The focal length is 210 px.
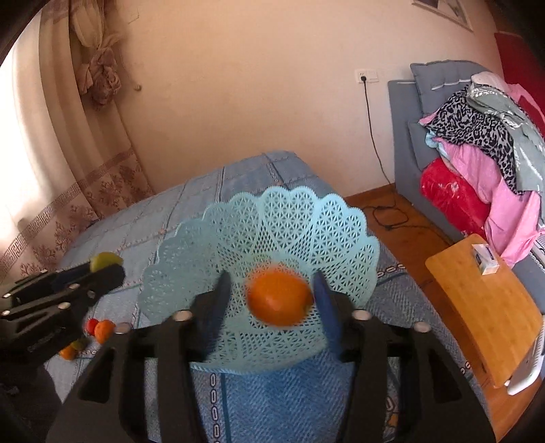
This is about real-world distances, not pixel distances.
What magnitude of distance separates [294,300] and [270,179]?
1.123 ft

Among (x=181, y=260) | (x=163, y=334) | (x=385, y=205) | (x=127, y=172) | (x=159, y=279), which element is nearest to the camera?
(x=163, y=334)

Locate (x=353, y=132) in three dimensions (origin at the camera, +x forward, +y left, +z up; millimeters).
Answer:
(1206, -544, 596)

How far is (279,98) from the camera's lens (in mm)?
1054

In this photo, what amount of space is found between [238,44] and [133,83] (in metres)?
0.66

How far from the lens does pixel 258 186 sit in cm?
40.5

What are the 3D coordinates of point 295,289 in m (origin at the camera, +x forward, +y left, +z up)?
(0.102, -0.013, -0.033)

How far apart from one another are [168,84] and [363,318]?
133.2 centimetres

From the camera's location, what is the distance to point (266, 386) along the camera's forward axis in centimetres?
12.3

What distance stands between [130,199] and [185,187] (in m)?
0.77

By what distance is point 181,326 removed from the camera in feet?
0.23

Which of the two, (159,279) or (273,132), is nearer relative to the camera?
(159,279)

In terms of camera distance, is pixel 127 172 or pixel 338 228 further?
pixel 127 172

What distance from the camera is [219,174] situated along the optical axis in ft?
1.79

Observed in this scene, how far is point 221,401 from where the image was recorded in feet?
0.39

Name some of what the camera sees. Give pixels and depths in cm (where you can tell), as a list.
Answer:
- orange (279, 298): 9.8 cm
- basket (272, 221): 26.0 cm
- green fruit (105, 261): 12.6 cm
- wooden side table (484, 306)

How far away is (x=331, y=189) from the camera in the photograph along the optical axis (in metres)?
0.34

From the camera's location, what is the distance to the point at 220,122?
108.5cm
